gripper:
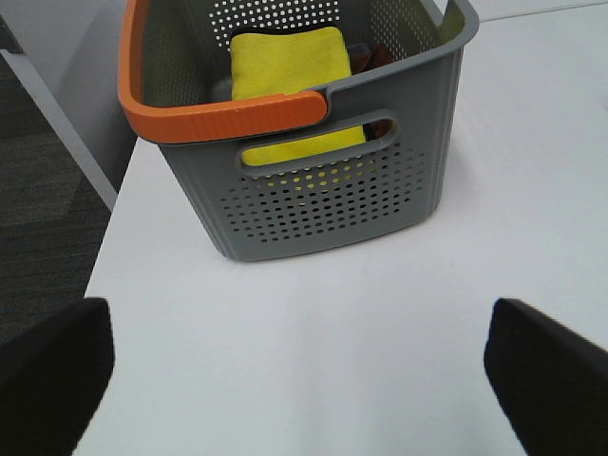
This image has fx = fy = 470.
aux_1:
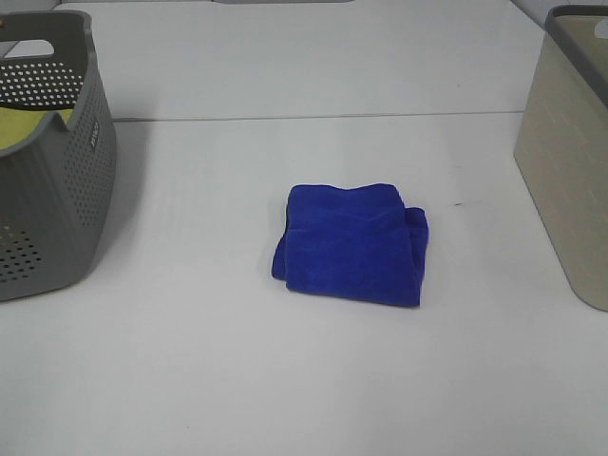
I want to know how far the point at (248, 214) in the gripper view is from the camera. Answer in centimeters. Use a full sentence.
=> As far as I can tell, the point at (248, 214) in the gripper view is 37.4 cm from the camera.
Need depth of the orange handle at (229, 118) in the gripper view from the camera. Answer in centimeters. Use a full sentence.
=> The orange handle at (229, 118) in the gripper view has a depth from the camera of 28.8 cm.
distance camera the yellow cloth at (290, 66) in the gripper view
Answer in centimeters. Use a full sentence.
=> The depth of the yellow cloth at (290, 66) in the gripper view is 52.5 cm.
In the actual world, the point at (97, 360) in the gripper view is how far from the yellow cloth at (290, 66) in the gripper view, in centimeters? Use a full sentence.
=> As the crow flies, the point at (97, 360) in the gripper view to the yellow cloth at (290, 66) in the gripper view is 45.8 cm.
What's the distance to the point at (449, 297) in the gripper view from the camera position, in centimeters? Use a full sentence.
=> Along the camera's viewing axis, the point at (449, 297) in the gripper view is 37.8 cm out.
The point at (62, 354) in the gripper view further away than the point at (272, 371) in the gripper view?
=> No.
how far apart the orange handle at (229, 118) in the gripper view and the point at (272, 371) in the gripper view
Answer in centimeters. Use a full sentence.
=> The distance of the orange handle at (229, 118) in the gripper view from the point at (272, 371) in the gripper view is about 20.2 cm.
